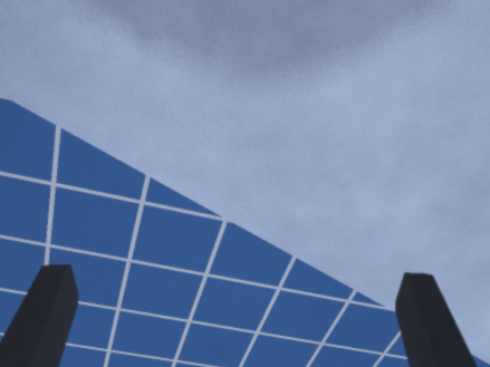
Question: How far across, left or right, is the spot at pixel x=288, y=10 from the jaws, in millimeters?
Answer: For the spot at pixel x=288, y=10: 14 mm right.

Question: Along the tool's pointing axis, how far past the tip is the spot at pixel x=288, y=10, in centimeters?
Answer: The spot at pixel x=288, y=10: 9.3 cm.

